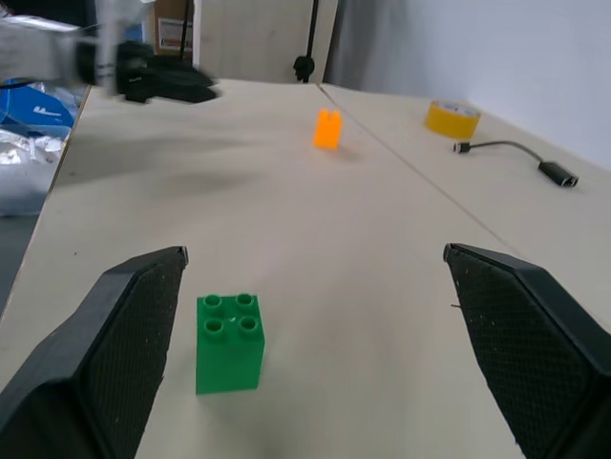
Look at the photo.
Input: I'm curious how wide the green cube is.
A. 1.8 cm
B. 3.1 cm
C. 1.0 cm
D. 0.6 cm
Output: B
Input: How long is the green cube from one end to the other?
A. 4.7 cm
B. 2.5 cm
Output: A
